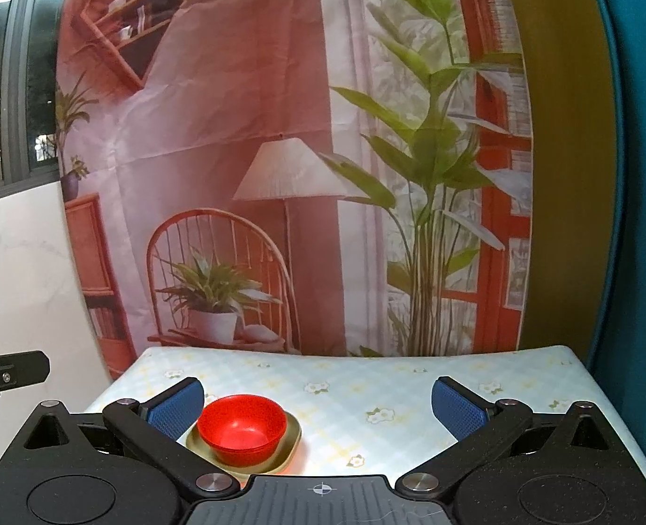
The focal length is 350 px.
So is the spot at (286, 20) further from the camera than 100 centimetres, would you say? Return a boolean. false
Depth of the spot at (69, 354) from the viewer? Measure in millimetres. roughly 994 millimetres
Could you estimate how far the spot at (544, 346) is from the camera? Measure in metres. roughly 0.669 metres
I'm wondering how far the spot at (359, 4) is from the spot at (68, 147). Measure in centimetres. roughly 87.4 centimetres
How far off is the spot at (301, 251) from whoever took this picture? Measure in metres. roughly 0.736 metres
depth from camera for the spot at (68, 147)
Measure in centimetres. roughly 80.3 centimetres
